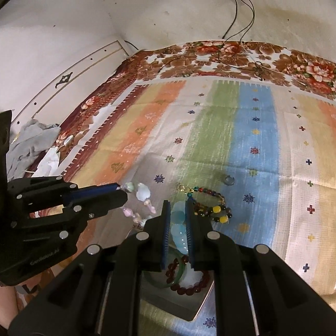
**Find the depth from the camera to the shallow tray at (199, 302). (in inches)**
The camera is 7.0 in from the shallow tray at (199, 302).

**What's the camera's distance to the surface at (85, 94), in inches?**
33.0 in, roughly.

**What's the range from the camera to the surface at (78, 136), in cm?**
Approximately 56.5 cm.

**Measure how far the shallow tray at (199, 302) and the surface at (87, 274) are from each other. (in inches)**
Somewhere around 8.9 in.

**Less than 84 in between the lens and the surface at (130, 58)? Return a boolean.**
True

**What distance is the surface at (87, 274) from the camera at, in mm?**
It's 50 mm away.

